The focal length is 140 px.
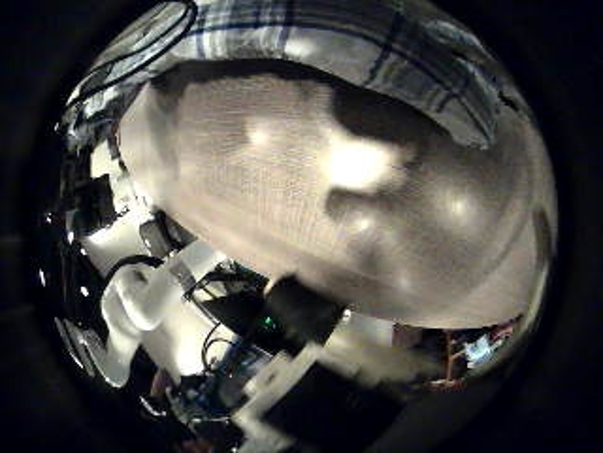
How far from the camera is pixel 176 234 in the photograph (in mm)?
1296

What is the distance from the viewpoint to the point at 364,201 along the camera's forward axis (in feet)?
0.310

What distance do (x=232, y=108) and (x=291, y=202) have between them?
10.1cm

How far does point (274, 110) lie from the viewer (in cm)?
8.7

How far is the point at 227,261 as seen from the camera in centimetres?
41.7

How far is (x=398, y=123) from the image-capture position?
6.2cm

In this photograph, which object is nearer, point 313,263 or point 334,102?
point 334,102

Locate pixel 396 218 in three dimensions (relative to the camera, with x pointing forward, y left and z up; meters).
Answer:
(0.089, -0.072, 0.004)

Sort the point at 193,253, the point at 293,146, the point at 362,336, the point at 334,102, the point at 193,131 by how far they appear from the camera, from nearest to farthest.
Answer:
the point at 334,102, the point at 293,146, the point at 193,131, the point at 362,336, the point at 193,253

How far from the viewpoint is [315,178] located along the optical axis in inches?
4.01

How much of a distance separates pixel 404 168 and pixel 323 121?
2.37 inches

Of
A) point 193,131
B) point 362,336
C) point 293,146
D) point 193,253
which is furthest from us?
point 193,253

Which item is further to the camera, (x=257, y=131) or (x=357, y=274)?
(x=357, y=274)

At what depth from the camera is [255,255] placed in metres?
0.184

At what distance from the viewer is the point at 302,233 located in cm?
13.2

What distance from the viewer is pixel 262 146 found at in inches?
4.14

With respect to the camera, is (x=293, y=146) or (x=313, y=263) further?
(x=313, y=263)

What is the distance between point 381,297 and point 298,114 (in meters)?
0.186

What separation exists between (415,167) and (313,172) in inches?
2.73

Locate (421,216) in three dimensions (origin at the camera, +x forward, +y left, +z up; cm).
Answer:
(8.0, -8.8, 0.5)

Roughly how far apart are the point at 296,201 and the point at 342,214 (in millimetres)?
38

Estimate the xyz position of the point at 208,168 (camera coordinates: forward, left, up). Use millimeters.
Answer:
(144, 104, 63)
